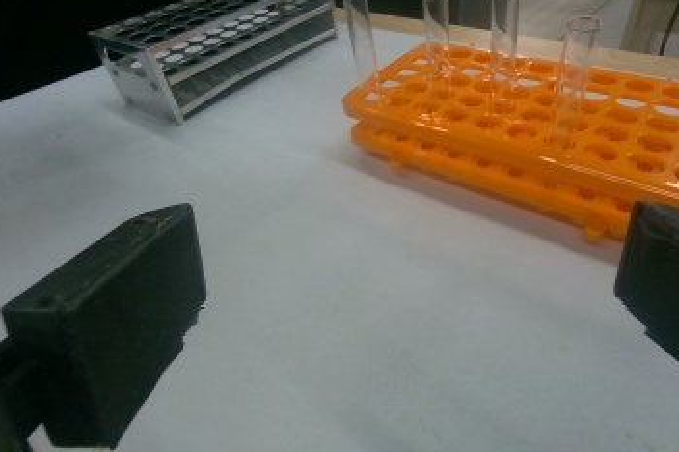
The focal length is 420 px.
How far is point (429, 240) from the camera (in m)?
0.260
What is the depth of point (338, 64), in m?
0.473
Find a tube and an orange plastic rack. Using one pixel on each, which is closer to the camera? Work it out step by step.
Tube: at (585, 24), depth ~ 19.6 cm
Orange plastic rack: at (664, 136), depth ~ 23.5 cm
Comparison: 19.6 < 23.5
Answer: tube
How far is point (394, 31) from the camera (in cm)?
53.8
